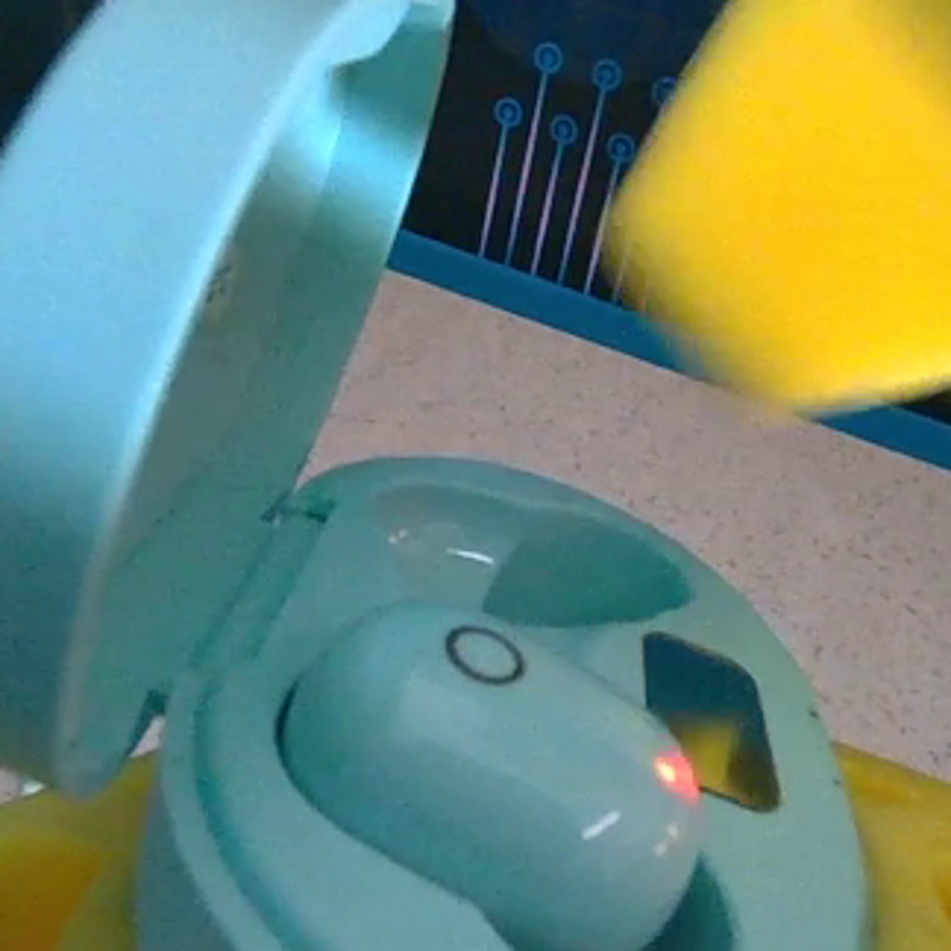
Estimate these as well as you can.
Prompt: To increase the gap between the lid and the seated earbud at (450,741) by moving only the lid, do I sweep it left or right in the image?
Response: left

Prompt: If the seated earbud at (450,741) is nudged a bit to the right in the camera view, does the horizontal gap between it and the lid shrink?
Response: no

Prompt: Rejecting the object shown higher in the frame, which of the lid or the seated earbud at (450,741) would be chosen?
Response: the seated earbud

